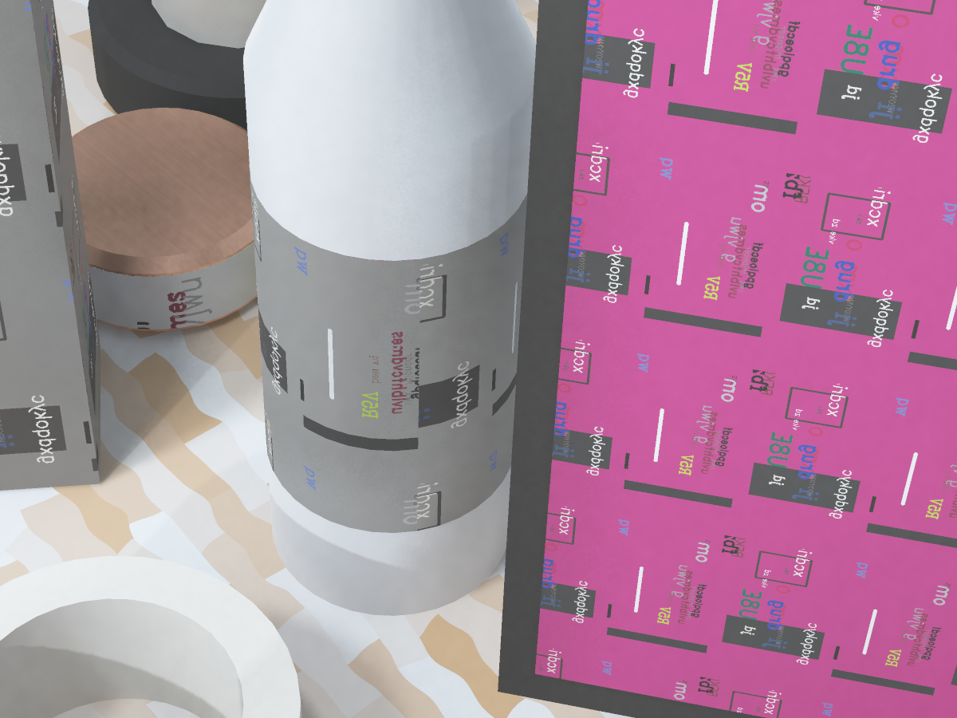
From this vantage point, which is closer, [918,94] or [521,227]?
[918,94]

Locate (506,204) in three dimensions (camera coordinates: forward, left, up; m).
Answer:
(0.576, -0.007, 0.040)

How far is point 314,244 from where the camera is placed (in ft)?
1.877

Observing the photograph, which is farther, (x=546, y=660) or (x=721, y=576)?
(x=546, y=660)

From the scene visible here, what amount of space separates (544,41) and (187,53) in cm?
42.5

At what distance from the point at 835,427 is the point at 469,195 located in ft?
0.459

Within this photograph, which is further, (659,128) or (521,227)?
(521,227)

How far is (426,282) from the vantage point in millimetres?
577

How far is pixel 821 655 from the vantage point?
0.512 m

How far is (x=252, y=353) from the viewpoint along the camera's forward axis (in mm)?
753

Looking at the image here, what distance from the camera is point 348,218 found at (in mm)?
560

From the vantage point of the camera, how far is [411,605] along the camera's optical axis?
2.214 feet

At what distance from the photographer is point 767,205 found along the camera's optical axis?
0.419 meters

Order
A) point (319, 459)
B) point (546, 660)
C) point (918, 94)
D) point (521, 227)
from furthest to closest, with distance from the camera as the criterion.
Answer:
point (319, 459)
point (521, 227)
point (546, 660)
point (918, 94)

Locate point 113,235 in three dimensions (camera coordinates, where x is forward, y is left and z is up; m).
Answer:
(0.740, 0.122, 0.041)

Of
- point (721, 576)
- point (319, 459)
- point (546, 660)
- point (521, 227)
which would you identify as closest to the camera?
point (721, 576)

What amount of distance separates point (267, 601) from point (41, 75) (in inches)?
7.14

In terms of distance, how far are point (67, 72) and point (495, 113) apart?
0.348 meters

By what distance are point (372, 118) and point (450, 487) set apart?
140 mm

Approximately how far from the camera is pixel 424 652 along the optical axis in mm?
668

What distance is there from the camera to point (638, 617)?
517 mm

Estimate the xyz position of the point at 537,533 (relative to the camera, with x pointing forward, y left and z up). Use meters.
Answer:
(0.503, -0.014, -0.040)

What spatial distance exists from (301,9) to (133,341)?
0.241 metres
